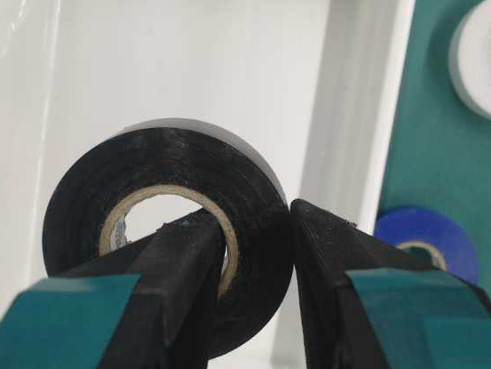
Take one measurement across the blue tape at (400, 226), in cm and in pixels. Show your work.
Physical span ≈ 6.0 cm
Edge pixels: (383, 214), (476, 258)
Apparent span = √((476 - 383)² + (258 - 214)²) = 103 px
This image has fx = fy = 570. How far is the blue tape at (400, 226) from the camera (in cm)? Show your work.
Distance = focal length · physical span / apparent span = 570 · 6.0 / 103 = 33.2 cm
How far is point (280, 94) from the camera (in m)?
0.34
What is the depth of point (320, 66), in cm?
33.9
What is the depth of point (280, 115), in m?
0.34
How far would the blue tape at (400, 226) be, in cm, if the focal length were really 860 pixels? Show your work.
Distance = focal length · physical span / apparent span = 860 · 6.0 / 103 = 50.1 cm
